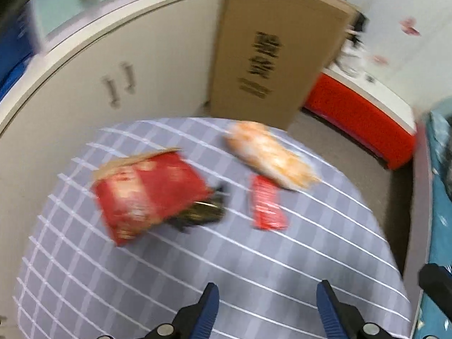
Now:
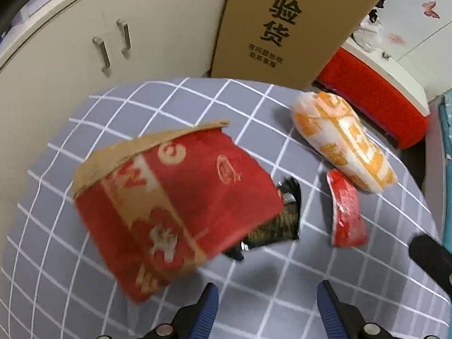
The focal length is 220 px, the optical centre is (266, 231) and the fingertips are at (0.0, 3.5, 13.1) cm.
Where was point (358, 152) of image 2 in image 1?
[273, 159]
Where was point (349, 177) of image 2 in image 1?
[270, 179]
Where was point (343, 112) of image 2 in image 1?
[260, 133]
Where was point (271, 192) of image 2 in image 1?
[199, 187]
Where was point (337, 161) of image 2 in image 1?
[256, 167]
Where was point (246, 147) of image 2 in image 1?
[197, 163]
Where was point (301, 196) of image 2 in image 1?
[226, 192]
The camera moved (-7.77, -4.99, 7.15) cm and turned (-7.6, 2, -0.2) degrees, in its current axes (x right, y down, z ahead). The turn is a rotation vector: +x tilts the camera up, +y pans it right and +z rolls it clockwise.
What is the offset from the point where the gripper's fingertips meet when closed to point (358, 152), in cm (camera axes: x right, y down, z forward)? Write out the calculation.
Match in image 1: (273, 159)
Lens distortion: too large to triangulate
Depth ≈ 16.0 cm
Right of the camera ≈ 7.5 cm
Down from the camera ≈ -6.4 cm
From the fingertips = (right, down, depth) - fingertips = (7.5, -6.4, 16.0) - (0.0, 3.5, 13.1) = (7.5, -9.9, 2.9) cm
Would the fingertips close on that exact spot? no
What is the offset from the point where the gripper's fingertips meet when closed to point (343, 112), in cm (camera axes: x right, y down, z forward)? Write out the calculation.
Match in image 1: (260, 133)
Lens distortion: too large to triangulate
Depth ≈ 14.6 cm
Right of the camera ≈ 6.0 cm
Down from the camera ≈ -9.2 cm
From the fingertips = (right, down, depth) - fingertips = (6.0, -9.2, 14.6) - (0.0, 3.5, 13.1) = (6.0, -12.7, 1.5) cm
Would the fingertips close on that exact spot? no
